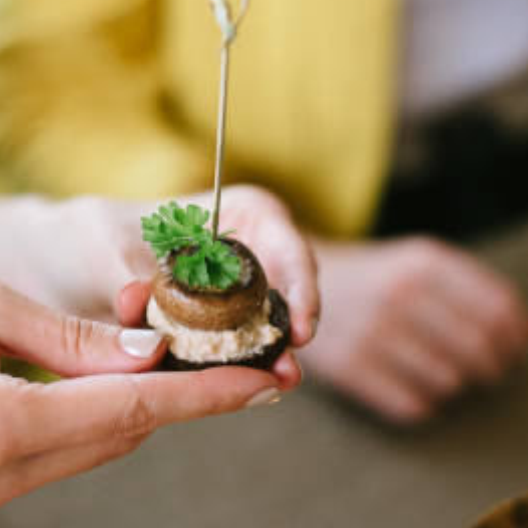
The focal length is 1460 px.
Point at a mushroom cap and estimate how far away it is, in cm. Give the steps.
Location: (213, 300)
Opposite edges: (159, 306), (266, 286)
Size in the image = √((266 − 159)² + (306 − 286)²) = 109 px
Physical size ≈ 2.9 cm
Distance from the camera = focal length × physical size ÷ size in the image = 1460 × 2.9 ÷ 109 = 38.8 cm
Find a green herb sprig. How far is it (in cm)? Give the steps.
Location: (201, 243)
Opposite edges: (151, 213), (233, 284)
Size in the image = √((233 − 151)² + (284 − 213)²) = 108 px
Physical size ≈ 2.9 cm
Distance from the camera = focal length × physical size ÷ size in the image = 1460 × 2.9 ÷ 108 = 39.2 cm
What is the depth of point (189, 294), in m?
0.391
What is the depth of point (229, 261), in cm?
39.6
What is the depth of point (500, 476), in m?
0.582
